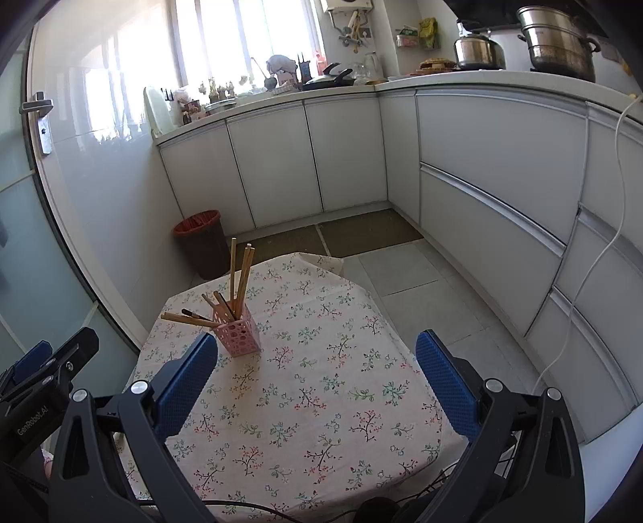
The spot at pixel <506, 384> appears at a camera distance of 50.9 cm.
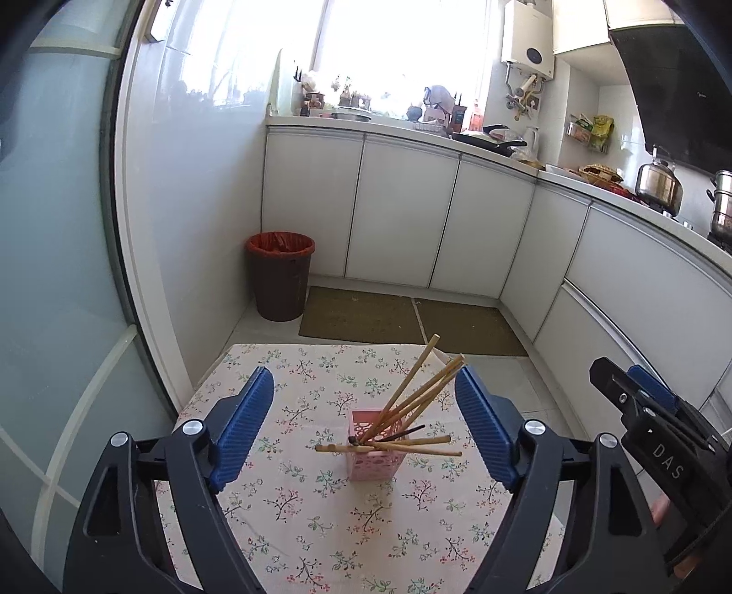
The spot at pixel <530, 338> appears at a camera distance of 106.9 cm.
